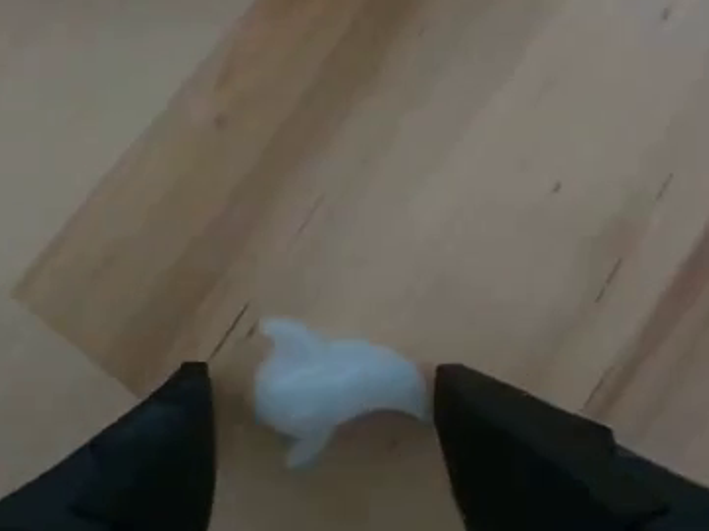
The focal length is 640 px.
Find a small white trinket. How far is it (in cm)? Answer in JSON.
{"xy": [323, 394], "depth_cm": 10.5}
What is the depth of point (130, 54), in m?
0.110
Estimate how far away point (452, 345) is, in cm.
11.0
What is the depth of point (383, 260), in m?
0.110
